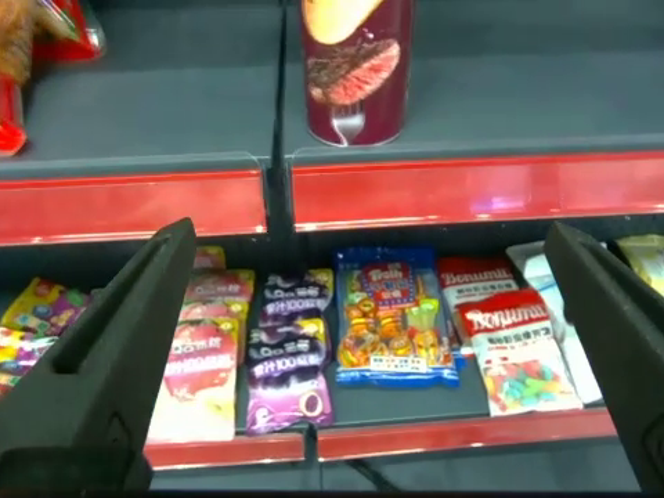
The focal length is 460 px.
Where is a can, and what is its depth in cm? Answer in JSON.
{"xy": [357, 29], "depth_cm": 23.2}
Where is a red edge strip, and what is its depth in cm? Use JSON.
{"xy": [578, 423], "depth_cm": 60.4}
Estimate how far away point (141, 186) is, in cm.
27.7
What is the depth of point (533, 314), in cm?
64.2
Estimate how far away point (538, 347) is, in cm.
62.1
